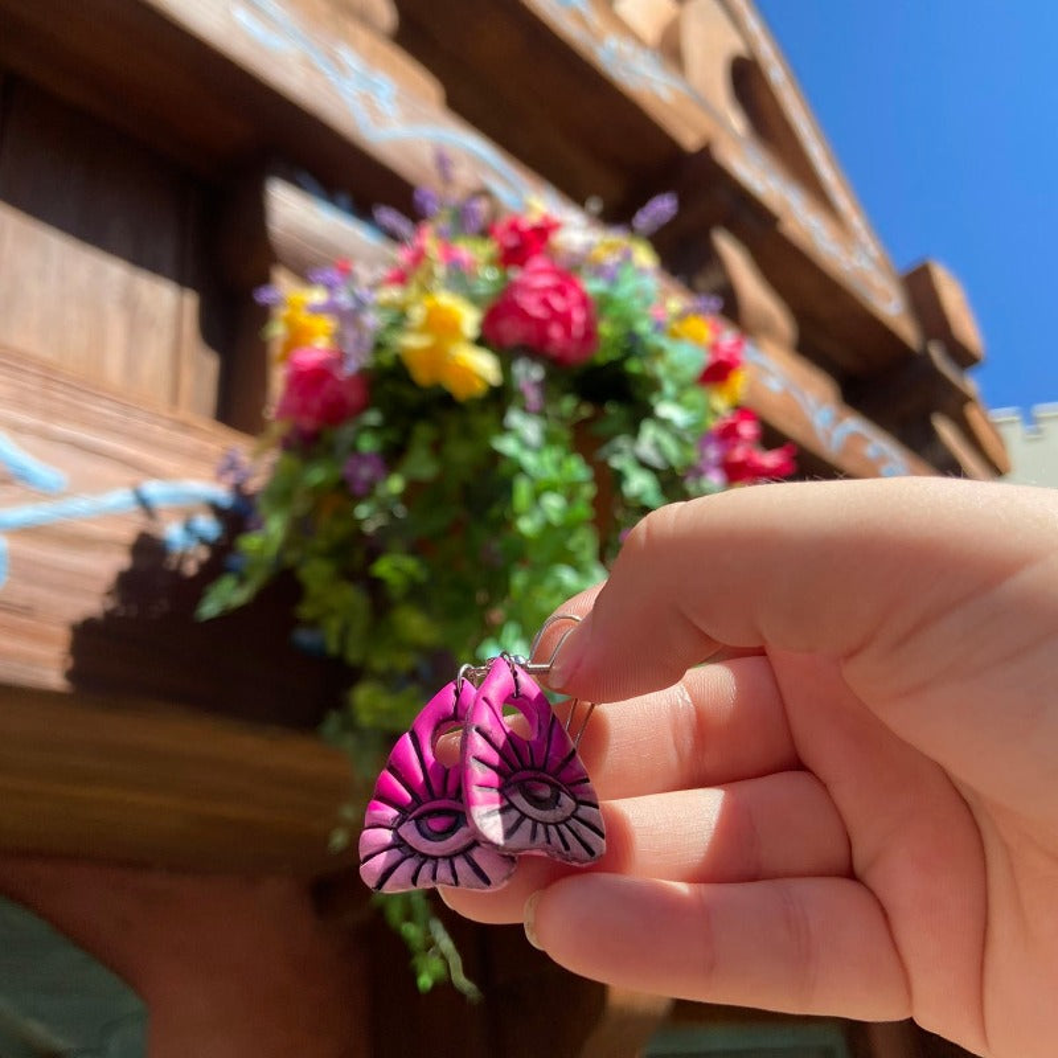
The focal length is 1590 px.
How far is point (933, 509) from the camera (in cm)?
86.8
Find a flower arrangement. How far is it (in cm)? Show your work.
Pixel: (476, 441)
Edge pixels: (206, 615), (672, 213)
Size in pixels = sqrt((672 - 206)^2 + (615 - 213)^2) = 615 px
True size ≈ 58.0 cm
Depth = focal length * true size / size in pixels = 1590 * 58.0 / 615 = 150.0 cm
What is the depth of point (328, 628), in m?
1.458
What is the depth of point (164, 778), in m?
1.482
